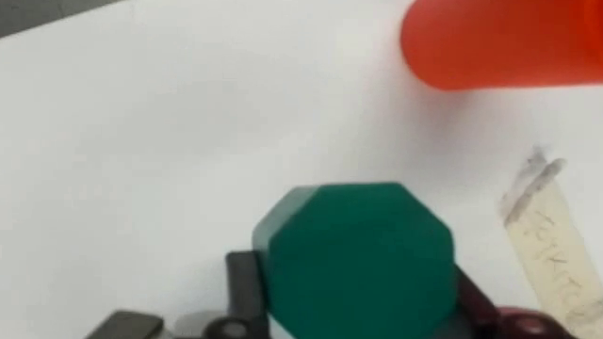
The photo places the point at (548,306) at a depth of 26 cm.
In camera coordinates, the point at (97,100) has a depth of 21 cm.
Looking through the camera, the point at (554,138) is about 26 cm away.
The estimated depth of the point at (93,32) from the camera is 21 cm.
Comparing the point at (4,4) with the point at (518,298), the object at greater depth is the point at (4,4).
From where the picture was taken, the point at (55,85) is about 21 cm away.
